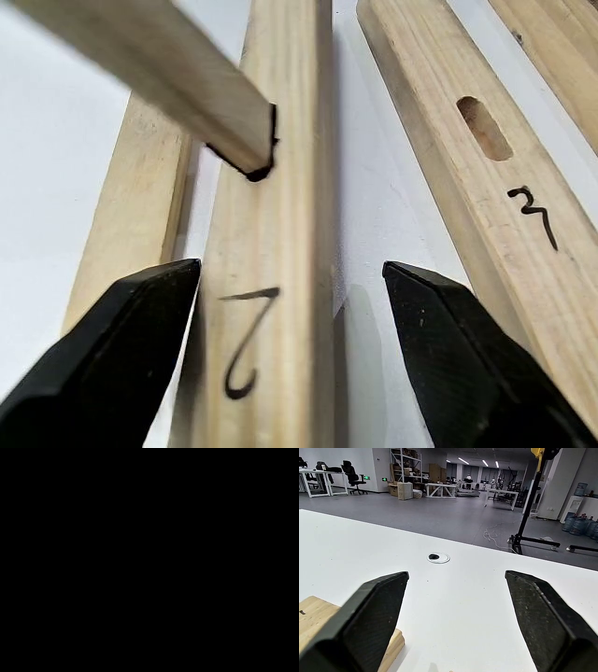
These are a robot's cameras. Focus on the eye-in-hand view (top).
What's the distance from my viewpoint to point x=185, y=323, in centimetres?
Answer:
Approximately 8.2 cm.
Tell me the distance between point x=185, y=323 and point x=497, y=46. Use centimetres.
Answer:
It comes to 22.3 cm.
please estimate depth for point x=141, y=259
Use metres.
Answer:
Close to 0.100 m.
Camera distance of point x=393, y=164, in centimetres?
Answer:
It's roughly 13.4 cm from the lens.
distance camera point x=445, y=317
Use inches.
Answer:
About 2.5 in from the camera.
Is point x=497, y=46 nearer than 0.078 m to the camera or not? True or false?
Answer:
false
